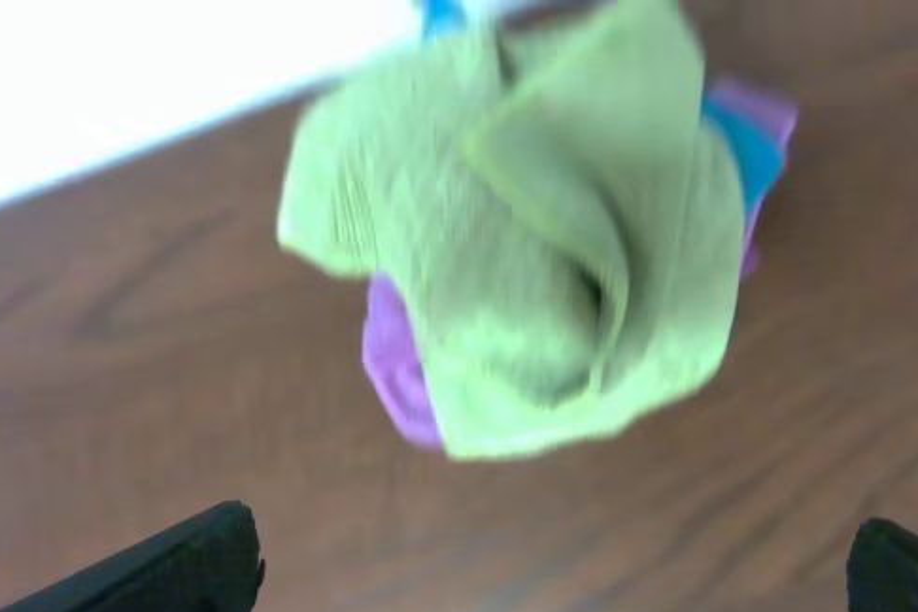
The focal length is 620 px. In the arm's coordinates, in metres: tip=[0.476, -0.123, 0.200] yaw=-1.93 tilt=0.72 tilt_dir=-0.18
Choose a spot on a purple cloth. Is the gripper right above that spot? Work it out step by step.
Purple cloth: at (391, 352)
Spot straight below the gripper: (622, 530)
Error right in the image ~ -0.103 m
Error up in the image ~ 0.080 m
Image right, in the arm's axes = (cos(yaw), sin(yaw)) = (cos(-1.93), sin(-1.93)) = (-0.352, -0.936)
Image up, in the arm's axes = (-sin(yaw), cos(yaw)) = (0.936, -0.352)
Move = error right * image right + error up * image up = -0.103 * (-0.352, -0.936) + 0.080 * (0.936, -0.352) = (0.111, 0.068) m
Goal = tip + move = (0.476, -0.123) + (0.111, 0.068) = (0.587, -0.055) m
Length of the move = sqrt(0.111**2 + 0.068**2) = 0.130 m
Lined up (within 0.02 m)? 0.130 >= 0.02, so no
